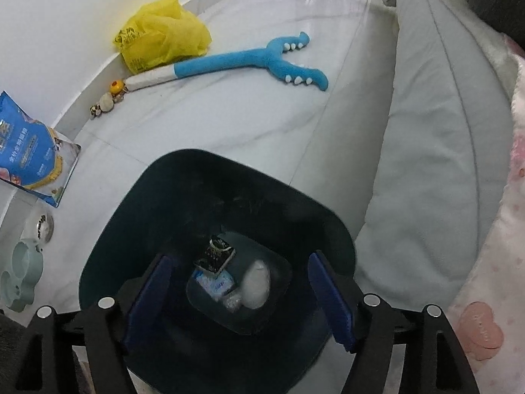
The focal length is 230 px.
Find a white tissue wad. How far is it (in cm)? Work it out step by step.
Position in the image: (256, 284)
Endpoints: (241, 280), (270, 288)
Apparent span = sqrt((270 - 241)**2 + (288 - 280)**2) = 30 px
Real span ~ 5.4 cm
Distance from the camera = focal length * real span / apparent span = 230 * 5.4 / 30 = 41.4 cm
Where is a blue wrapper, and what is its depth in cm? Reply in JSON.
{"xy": [215, 284], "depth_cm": 41.6}
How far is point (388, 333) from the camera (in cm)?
5.3
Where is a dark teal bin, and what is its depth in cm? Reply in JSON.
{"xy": [171, 179], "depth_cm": 24.9}
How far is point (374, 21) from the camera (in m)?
0.736
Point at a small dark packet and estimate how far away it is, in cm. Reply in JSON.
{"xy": [217, 256], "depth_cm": 43.0}
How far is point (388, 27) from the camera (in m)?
0.712
